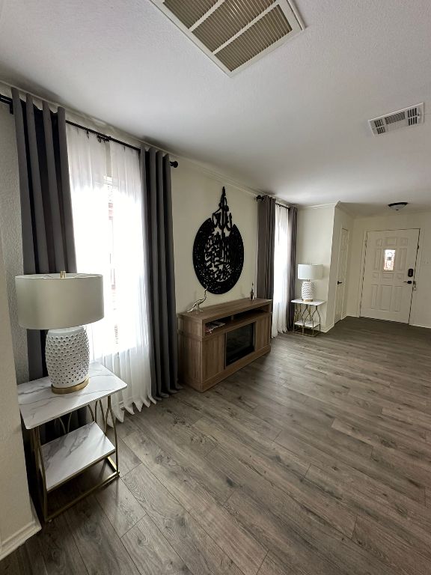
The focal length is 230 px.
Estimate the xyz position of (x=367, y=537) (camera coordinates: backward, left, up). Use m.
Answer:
(-1.22, -0.80, -1.32)

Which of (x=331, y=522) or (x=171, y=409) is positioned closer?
(x=331, y=522)

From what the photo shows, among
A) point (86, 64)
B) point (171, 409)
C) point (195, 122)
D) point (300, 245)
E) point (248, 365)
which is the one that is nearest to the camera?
point (86, 64)

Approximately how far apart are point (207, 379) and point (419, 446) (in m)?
1.87

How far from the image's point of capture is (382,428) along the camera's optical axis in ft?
6.63

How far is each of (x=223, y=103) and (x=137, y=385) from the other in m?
2.46

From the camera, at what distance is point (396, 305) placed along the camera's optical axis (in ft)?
17.5

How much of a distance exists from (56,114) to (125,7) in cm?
91

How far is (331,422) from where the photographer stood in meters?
2.08

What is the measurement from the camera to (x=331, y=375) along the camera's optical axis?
2.91m

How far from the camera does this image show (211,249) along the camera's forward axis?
297 centimetres

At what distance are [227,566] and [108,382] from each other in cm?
113

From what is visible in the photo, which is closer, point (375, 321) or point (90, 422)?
point (90, 422)

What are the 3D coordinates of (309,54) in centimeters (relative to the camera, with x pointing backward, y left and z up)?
(-118, -48, 119)

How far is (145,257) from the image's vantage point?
2197mm

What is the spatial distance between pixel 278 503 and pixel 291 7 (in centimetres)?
249

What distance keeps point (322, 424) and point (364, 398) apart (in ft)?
2.36

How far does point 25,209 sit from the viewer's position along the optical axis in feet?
4.78

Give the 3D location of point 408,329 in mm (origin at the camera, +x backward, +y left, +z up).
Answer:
(-4805, -4025, -880)

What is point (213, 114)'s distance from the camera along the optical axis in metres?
1.72

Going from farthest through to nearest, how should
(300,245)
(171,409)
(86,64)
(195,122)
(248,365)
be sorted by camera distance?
(300,245) → (248,365) → (171,409) → (195,122) → (86,64)

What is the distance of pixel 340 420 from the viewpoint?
2.11 meters

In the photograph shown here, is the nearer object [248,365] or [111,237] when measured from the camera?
[111,237]
